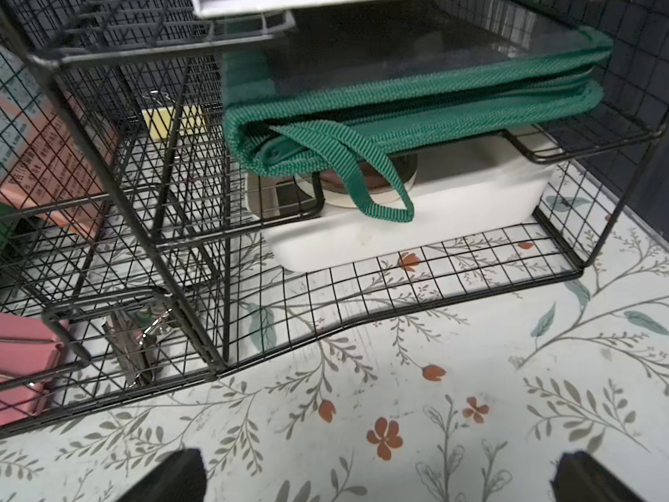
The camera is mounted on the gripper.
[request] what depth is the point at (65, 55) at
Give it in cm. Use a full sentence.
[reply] The distance between the lens and the point at (65, 55) is 10.4 cm.
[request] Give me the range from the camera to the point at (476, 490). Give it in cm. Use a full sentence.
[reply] The z-distance from the camera to the point at (476, 490) is 15.5 cm.
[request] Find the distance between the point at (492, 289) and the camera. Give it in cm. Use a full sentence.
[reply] The distance from the camera to the point at (492, 289) is 21.9 cm.
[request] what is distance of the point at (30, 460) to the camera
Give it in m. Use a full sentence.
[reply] The camera is separated from the point at (30, 460) by 0.196 m.
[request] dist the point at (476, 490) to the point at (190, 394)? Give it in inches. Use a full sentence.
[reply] The straight-line distance between the point at (476, 490) and the point at (190, 394) is 5.8 in.
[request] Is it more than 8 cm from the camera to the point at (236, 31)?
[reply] Yes
